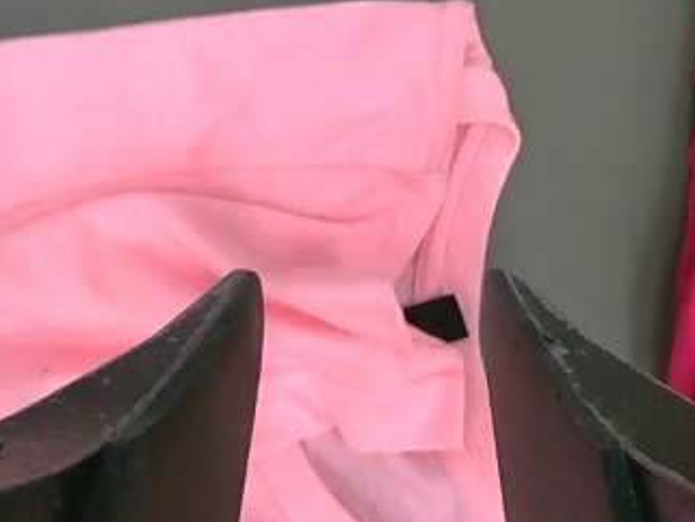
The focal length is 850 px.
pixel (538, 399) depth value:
100 mm
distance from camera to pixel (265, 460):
274 mm
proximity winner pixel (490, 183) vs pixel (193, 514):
Pixel (193, 514)
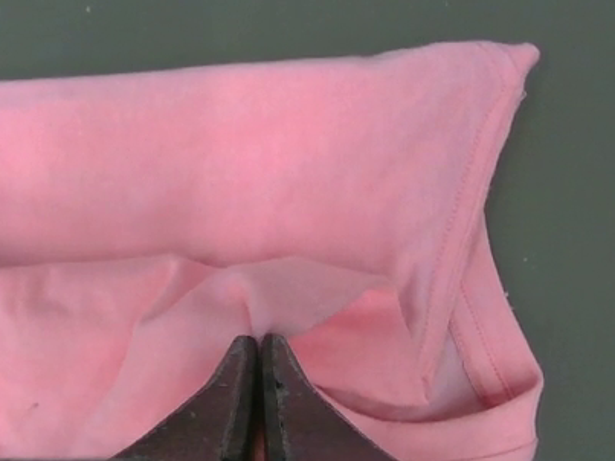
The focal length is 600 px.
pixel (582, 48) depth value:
242 mm
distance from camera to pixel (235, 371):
113 mm
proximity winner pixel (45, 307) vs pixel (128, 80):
Pixel (45, 307)
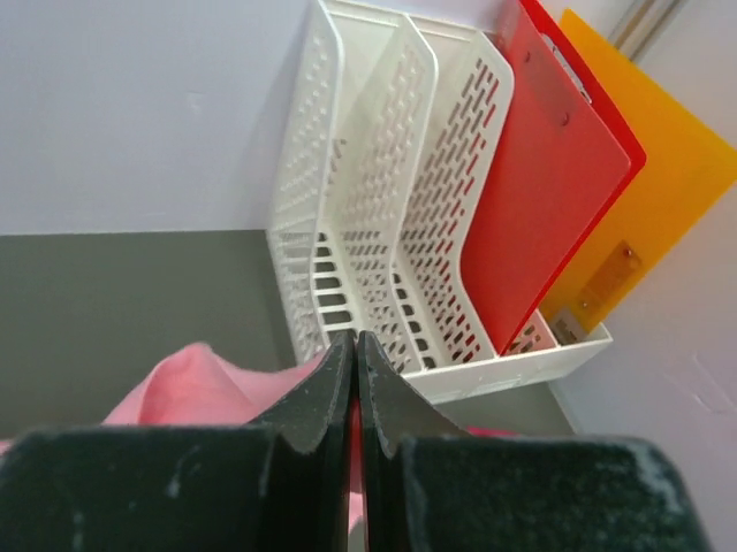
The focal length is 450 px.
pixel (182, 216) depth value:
499 mm
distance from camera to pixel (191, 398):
264 mm
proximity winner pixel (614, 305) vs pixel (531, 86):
Pixel (531, 86)
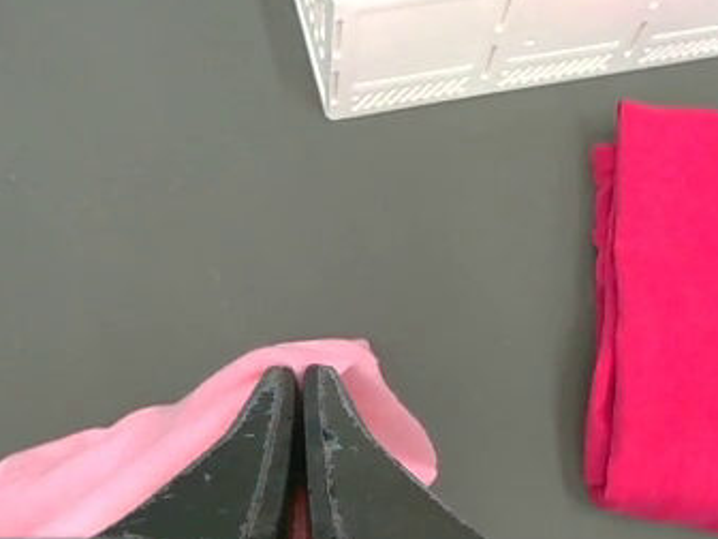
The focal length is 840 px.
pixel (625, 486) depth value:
335 mm
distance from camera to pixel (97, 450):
337 mm
